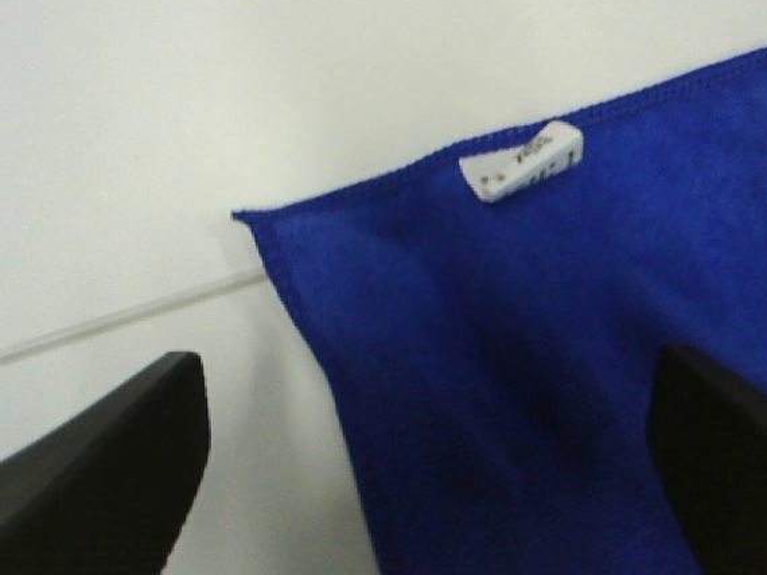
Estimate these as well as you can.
fingertip move to the small white tag near (521,162) ... right: 2.6 cm; up: 2.5 cm; forward: 6.8 cm
